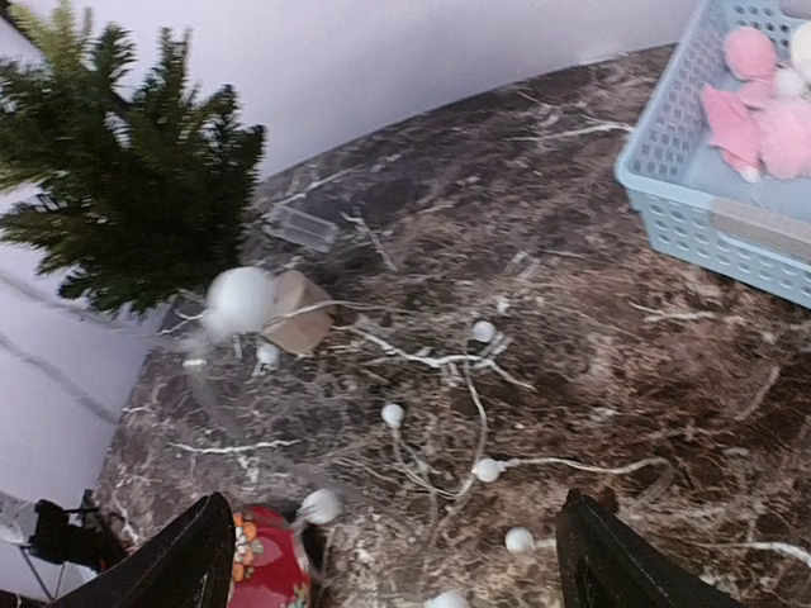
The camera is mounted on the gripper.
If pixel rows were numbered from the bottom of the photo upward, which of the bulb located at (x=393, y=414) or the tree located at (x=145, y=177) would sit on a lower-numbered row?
The bulb
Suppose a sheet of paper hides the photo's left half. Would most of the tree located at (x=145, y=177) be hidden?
Yes
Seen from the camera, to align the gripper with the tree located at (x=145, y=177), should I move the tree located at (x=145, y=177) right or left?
Right
